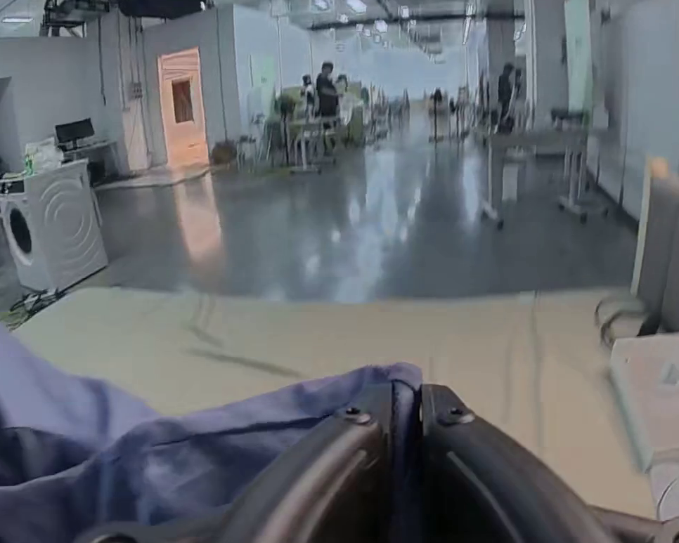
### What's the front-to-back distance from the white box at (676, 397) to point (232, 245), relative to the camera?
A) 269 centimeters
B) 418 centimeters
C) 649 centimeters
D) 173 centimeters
A

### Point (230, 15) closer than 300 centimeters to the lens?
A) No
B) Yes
A

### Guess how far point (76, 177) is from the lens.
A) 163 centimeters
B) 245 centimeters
B

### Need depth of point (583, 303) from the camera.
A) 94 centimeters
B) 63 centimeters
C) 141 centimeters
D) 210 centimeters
A

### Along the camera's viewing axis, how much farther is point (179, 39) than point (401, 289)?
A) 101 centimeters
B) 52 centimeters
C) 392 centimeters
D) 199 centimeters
C

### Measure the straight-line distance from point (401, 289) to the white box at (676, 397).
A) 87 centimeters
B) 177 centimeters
B

